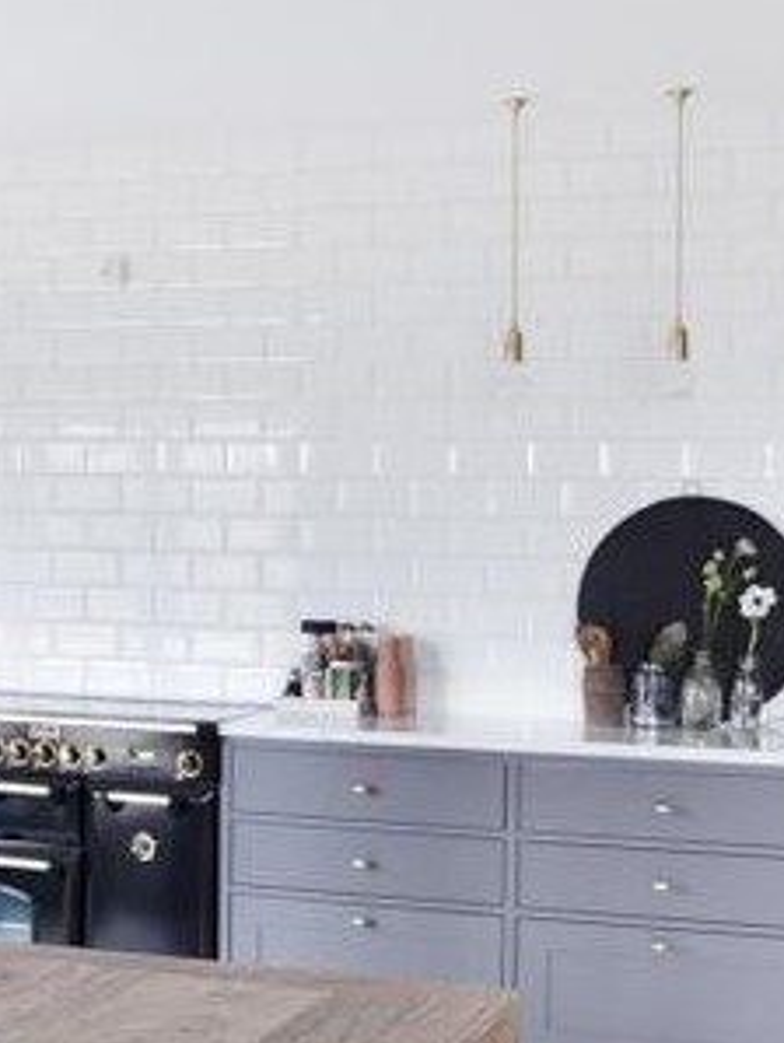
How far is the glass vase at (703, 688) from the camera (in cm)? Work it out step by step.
Opposite edges: (701, 648), (700, 739)
Physical size ≈ 24.5 cm
Size in pixels = √((701 − 700)² + (739 − 648)²) = 91 px
Focal length ≈ 2400 px
Depth = focal length × physical size ÷ size in pixels = 2400 × 24.5 ÷ 91 = 646.2 cm
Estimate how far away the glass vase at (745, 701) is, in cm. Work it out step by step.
Opposite edges: (751, 658), (742, 744)
Physical size ≈ 23.7 cm
Size in pixels = √((751 − 742)² + (744 − 658)²) = 86 px
Depth = focal length × physical size ÷ size in pixels = 2400 × 23.7 ÷ 86 = 661.4 cm
